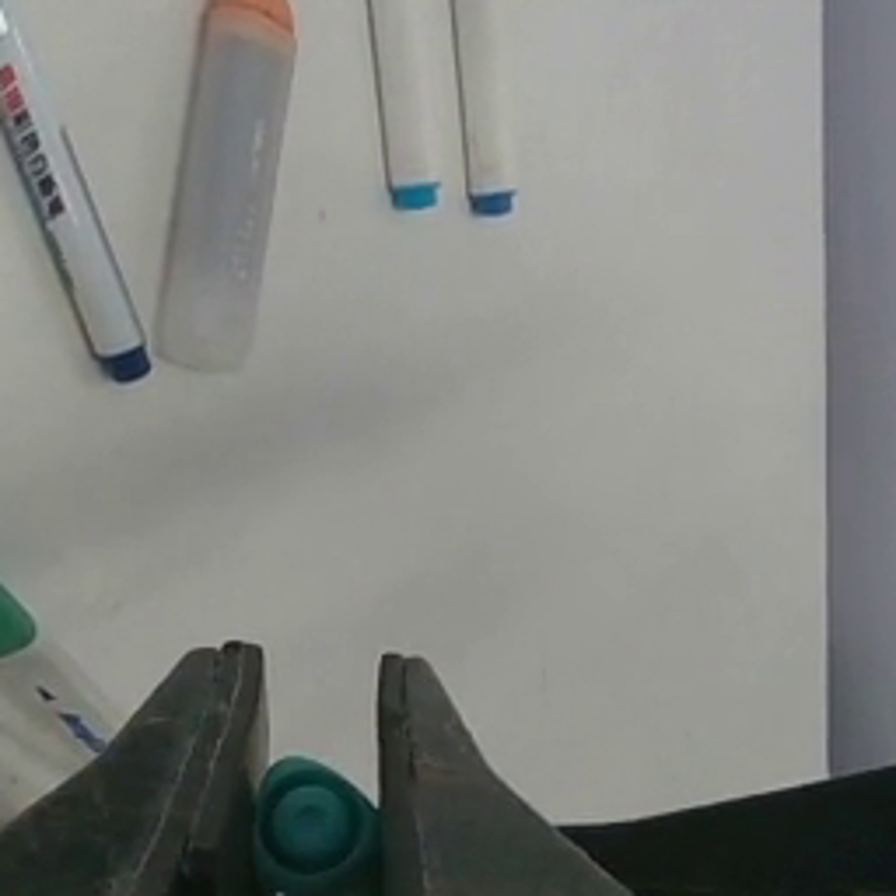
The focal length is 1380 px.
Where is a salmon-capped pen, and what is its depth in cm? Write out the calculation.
Pixel: (250, 43)
Edges: (187, 138), (277, 152)
Size in the image = √((277 − 187)² + (152 − 138)²) = 91 px
Real size ≈ 2.0 cm
Depth = focal length × real size / size in the image = 1380 × 2.0 / 91 = 30.3 cm
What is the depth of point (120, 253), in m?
0.292
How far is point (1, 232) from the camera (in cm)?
26.7
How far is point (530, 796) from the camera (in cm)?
46.7
